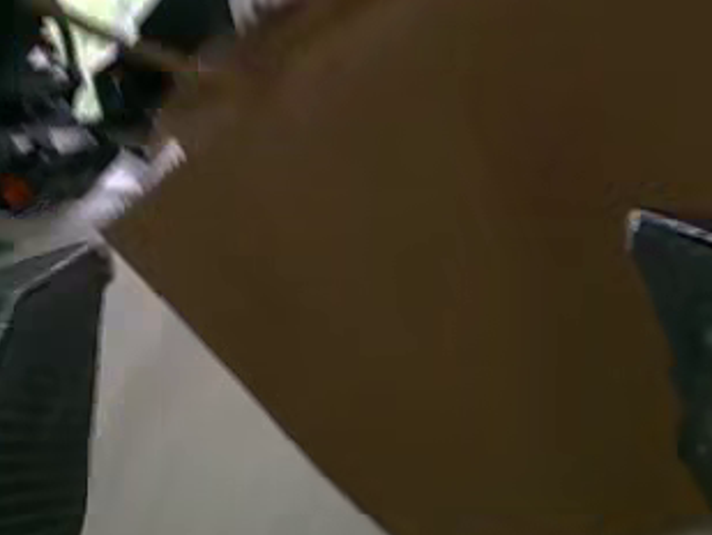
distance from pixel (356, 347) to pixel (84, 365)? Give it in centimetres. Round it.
~13 cm.

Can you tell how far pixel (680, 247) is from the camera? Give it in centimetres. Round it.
~9 cm.

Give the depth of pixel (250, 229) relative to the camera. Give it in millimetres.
~206 mm.

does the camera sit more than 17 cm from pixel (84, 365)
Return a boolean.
False

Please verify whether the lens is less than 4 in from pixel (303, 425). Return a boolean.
False

